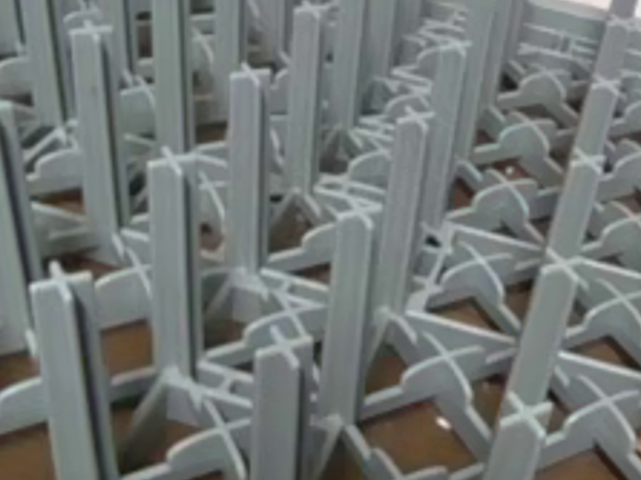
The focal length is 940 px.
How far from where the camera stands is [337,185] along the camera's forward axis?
15.46 inches

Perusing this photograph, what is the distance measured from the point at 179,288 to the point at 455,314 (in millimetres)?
110

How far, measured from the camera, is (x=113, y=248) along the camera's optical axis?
353 millimetres

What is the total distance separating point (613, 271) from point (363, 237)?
148 millimetres

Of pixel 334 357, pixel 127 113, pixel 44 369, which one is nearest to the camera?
pixel 44 369

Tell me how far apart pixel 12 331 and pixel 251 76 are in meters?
0.113

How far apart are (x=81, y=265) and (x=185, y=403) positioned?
3.30 inches

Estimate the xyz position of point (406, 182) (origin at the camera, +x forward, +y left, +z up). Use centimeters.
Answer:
(30.0, -2.8, 1.8)

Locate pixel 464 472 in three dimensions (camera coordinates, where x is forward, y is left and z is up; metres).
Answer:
(0.276, -0.044, -0.070)

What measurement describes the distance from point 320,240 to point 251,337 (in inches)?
2.36

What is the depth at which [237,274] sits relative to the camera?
0.336 metres

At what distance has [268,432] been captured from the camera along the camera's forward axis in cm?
22.2

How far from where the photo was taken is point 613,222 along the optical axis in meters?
0.370

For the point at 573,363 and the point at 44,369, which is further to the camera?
the point at 573,363

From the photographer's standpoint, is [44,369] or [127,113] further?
[127,113]

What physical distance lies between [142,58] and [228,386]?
228 millimetres

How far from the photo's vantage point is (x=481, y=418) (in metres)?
0.301

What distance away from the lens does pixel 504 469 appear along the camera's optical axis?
0.201 metres

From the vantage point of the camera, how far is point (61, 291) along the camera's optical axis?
0.213 m

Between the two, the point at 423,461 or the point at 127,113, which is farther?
the point at 127,113

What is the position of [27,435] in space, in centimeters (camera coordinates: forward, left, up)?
(29.2, 8.6, -5.9)

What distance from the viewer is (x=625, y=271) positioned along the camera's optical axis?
0.355 m

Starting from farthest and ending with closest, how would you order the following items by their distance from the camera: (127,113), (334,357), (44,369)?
(127,113) > (334,357) > (44,369)
